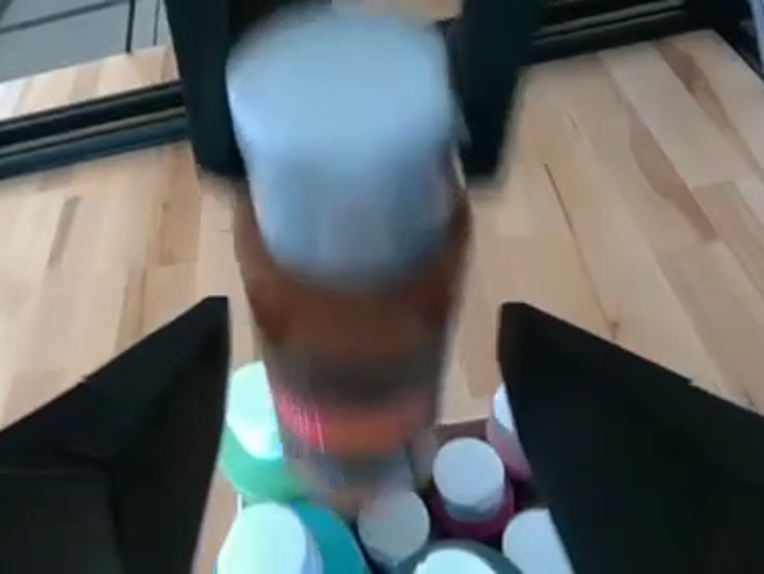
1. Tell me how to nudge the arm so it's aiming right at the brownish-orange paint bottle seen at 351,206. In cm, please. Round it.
left: 1 cm, up: 3 cm
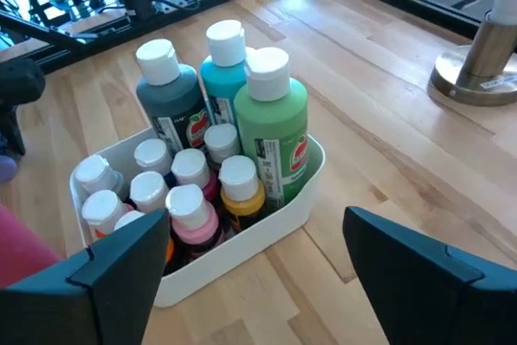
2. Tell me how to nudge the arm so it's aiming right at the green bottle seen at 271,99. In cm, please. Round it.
right: 1 cm, up: 3 cm
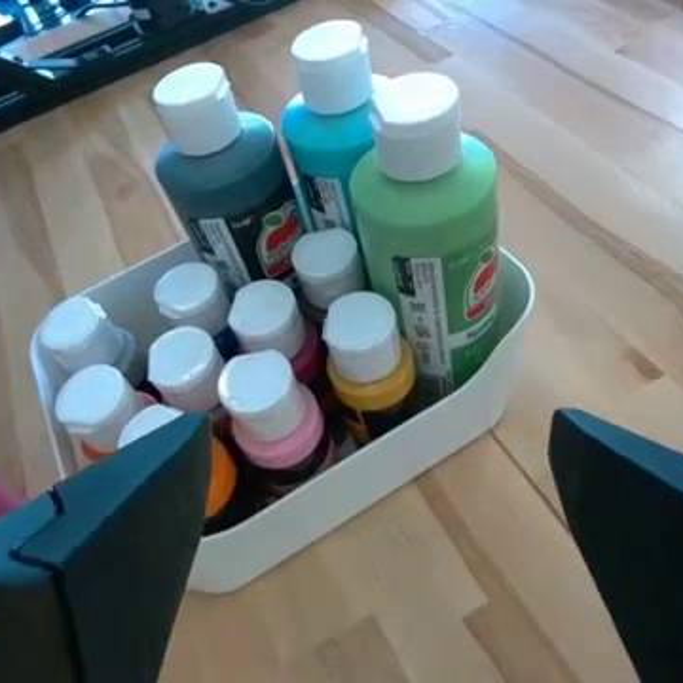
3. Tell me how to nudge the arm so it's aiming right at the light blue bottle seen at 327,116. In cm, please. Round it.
left: 2 cm, up: 5 cm
